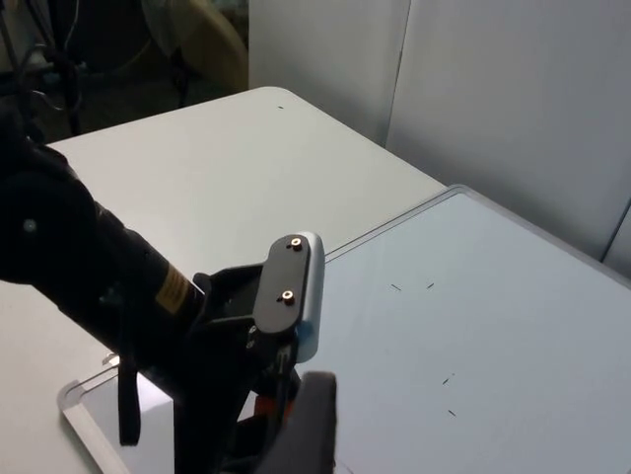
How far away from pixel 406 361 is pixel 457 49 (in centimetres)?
46.9

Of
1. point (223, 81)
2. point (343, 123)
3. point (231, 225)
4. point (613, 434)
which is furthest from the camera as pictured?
point (223, 81)

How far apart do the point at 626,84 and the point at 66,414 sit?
2.184ft

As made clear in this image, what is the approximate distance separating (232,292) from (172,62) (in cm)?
203.5

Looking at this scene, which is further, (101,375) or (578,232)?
(578,232)

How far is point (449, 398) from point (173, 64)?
6.389 feet

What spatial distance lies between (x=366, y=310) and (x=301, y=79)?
62.5 centimetres

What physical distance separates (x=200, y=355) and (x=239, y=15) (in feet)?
6.082

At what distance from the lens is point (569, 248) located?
774mm

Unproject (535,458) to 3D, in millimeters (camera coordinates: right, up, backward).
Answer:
(192, -177, -526)

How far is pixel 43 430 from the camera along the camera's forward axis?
0.514 metres

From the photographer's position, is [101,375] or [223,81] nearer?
[101,375]

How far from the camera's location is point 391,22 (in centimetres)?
91.0

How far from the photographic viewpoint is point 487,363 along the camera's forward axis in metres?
0.605

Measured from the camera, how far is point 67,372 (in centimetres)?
56.1

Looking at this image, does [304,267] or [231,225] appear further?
[231,225]

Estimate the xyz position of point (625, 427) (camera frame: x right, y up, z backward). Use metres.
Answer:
(0.288, -0.160, -0.561)

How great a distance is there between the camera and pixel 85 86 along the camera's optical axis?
2748 millimetres

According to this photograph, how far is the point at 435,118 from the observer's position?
0.916m

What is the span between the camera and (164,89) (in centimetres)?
279.1

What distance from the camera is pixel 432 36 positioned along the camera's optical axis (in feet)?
2.826

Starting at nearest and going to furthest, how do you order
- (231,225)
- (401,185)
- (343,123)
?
(231,225) → (401,185) → (343,123)

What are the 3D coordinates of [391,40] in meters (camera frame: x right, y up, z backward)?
(0.118, 0.327, -0.925)
